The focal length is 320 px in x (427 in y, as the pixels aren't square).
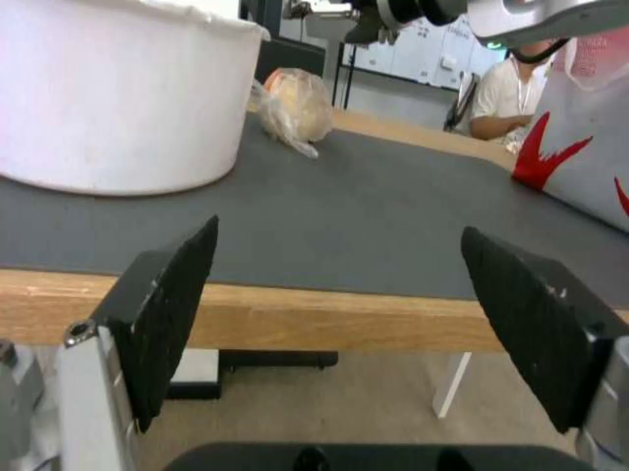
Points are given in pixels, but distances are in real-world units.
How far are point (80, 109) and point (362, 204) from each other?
0.769ft

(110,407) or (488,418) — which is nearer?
(110,407)

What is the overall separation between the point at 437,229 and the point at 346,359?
1.153 meters

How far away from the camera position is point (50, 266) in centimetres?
16.9

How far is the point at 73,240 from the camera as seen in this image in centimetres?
18.8

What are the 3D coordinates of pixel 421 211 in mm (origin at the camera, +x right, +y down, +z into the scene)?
(114, -21, 342)

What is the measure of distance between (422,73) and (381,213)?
2.991 metres

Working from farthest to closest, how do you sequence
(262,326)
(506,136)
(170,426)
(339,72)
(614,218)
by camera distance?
1. (339,72)
2. (506,136)
3. (170,426)
4. (614,218)
5. (262,326)

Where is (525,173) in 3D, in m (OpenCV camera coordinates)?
(0.354, -0.082, 0.536)

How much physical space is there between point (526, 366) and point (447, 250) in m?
0.193

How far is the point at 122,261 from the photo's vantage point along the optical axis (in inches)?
7.24

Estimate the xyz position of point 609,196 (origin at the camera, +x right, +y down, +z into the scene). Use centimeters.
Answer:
(38.7, -4.1, 41.8)

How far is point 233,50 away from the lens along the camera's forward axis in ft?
0.778

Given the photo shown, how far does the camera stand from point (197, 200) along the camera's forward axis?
25.6 centimetres

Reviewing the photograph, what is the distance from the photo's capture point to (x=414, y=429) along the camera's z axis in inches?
47.53

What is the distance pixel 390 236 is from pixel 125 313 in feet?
0.755

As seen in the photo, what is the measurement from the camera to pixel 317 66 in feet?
2.187

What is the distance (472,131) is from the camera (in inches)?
78.94

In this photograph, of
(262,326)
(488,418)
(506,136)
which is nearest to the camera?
(262,326)

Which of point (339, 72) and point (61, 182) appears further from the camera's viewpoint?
point (339, 72)

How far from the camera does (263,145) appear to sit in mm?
405

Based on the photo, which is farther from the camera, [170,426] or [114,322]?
[170,426]

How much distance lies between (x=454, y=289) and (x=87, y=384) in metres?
0.217
